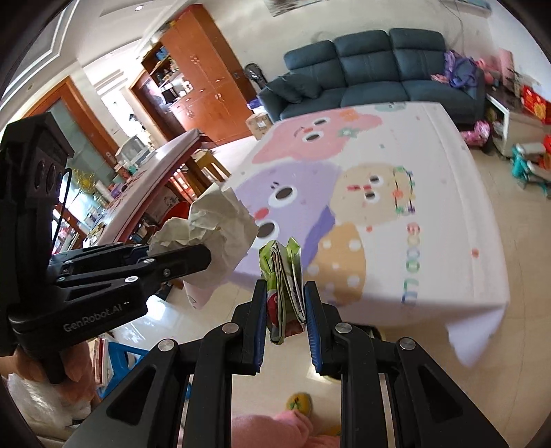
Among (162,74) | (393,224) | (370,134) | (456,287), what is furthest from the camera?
(162,74)

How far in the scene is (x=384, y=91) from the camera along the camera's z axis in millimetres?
1356

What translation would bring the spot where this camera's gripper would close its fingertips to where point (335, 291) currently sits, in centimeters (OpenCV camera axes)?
(6.9, 3.9, 14.7)

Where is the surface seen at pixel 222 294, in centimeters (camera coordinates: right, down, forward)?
(-38.7, 36.1, 123.8)

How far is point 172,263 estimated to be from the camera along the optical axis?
4.44 inches

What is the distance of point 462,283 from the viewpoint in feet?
0.64

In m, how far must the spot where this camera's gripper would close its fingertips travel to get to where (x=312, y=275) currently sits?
0.18

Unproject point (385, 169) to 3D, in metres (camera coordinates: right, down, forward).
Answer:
(0.202, -0.134, 0.373)

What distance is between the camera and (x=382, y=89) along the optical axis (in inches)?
55.16

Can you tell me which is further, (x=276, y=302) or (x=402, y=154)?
(x=402, y=154)

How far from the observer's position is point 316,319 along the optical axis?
0.09 metres

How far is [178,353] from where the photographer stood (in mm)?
63

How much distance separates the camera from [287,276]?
0.12 meters

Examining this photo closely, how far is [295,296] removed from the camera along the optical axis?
0.12 meters

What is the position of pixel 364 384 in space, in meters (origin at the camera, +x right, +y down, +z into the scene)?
(0.024, 0.044, 0.048)

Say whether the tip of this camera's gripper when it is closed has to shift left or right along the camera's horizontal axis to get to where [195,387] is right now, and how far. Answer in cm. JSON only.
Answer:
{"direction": "left", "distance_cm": 2.7}

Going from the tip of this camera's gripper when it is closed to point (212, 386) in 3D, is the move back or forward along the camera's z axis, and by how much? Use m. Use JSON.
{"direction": "back", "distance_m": 0.081}

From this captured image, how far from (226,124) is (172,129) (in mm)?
1748

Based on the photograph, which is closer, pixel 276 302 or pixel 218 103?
pixel 276 302

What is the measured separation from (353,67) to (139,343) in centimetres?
329.9

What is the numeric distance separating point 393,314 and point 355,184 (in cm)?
24.3

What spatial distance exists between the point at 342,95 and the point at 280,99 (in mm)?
600

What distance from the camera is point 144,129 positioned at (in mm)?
3348

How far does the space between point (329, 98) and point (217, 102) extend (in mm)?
1667

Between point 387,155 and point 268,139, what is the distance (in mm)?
435

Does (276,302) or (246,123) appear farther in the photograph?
(246,123)

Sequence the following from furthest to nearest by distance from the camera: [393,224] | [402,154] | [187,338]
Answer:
[187,338]
[402,154]
[393,224]
